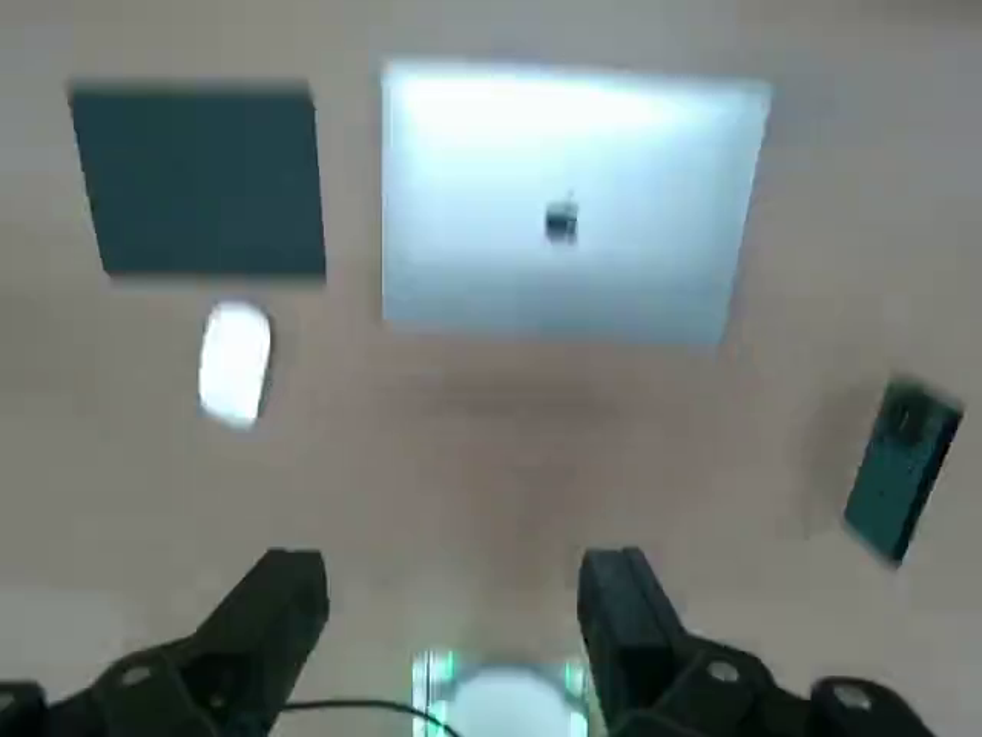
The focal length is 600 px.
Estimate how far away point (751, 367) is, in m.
0.545
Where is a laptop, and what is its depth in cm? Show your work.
Pixel: (568, 206)
Edge pixels: (382, 193), (747, 214)
Span in the image = √((747 - 382)² + (214 - 193)²) = 366 px
Real span ≈ 30.6 cm
Depth = focal length · real span / span in the image = 600 · 30.6 / 366 = 50.2 cm
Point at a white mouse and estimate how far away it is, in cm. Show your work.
Pixel: (237, 341)
Edge pixels: (224, 421), (243, 302)
Span in the image = √((243 - 224)² + (421 - 302)²) = 121 px
Real span ≈ 11.8 cm
Depth = focal length · real span / span in the image = 600 · 11.8 / 121 = 58.5 cm
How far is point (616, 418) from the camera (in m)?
0.569
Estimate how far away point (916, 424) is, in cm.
51.3
